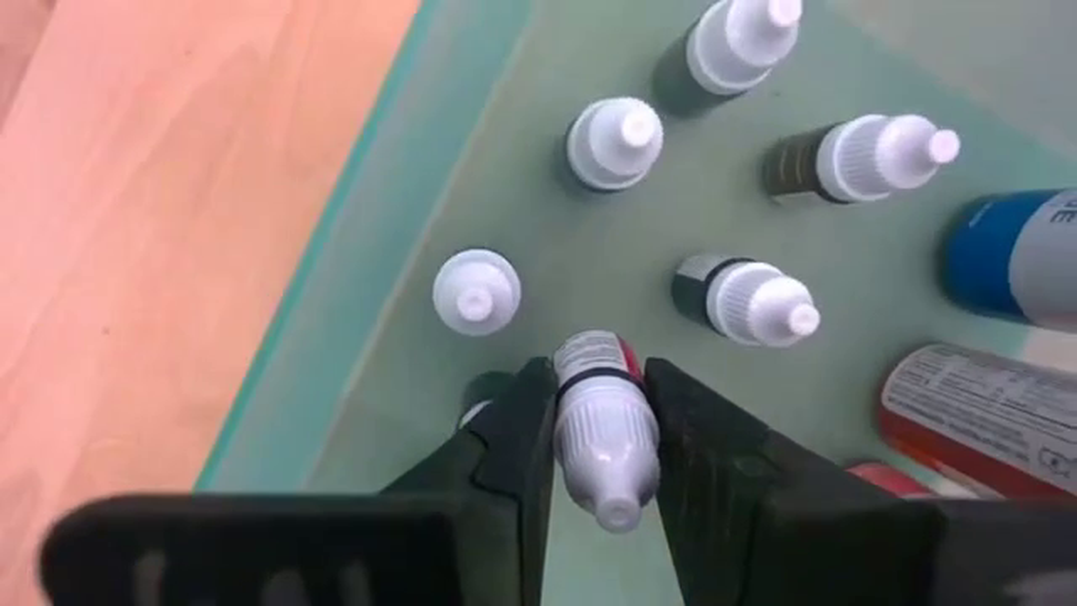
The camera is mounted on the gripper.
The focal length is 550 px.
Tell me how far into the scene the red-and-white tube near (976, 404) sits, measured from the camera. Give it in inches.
About 5.0 inches from the camera.
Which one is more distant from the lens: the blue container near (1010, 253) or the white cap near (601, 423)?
The more distant is the blue container.
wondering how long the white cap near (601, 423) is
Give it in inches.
Somewhere around 1.0 inches.
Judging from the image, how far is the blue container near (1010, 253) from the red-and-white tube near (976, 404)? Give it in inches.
Just about 1.5 inches.
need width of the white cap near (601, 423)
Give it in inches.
My estimate is 0.6 inches.
